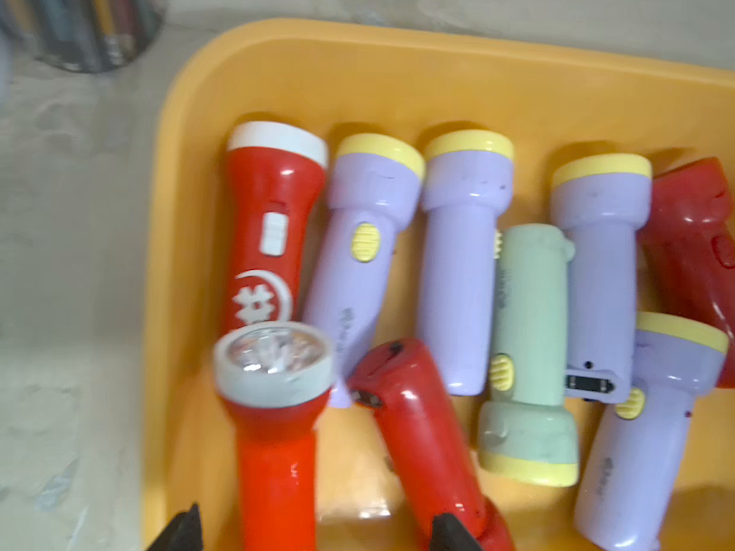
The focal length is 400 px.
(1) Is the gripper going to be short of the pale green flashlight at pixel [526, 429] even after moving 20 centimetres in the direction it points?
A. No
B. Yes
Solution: A.
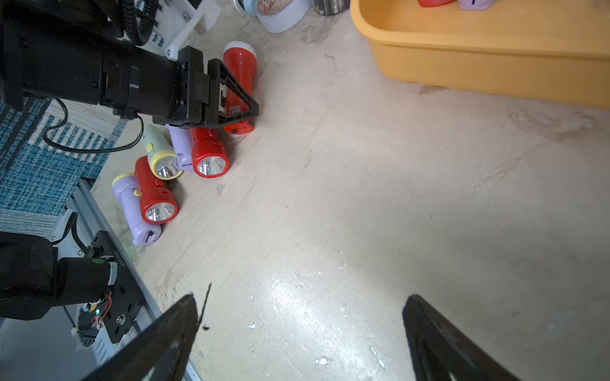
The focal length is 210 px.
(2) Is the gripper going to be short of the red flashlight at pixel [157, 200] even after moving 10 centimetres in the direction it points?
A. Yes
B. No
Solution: A.
